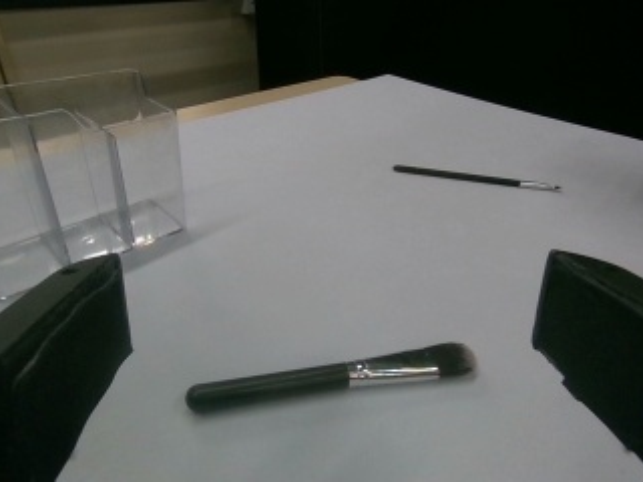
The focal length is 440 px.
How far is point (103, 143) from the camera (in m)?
0.244
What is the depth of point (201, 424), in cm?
19.1
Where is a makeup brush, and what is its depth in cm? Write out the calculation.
Location: (443, 360)
Edges: (185, 397), (473, 356)
Span in pixels = √((473 - 185)² + (397 - 356)²) = 291 px
Physical span ≈ 14.2 cm
Depth = focal length × physical span / span in pixels = 440 × 14.2 / 291 = 21.5 cm
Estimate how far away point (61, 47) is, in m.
1.336
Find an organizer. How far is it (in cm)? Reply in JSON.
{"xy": [55, 151], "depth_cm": 22.8}
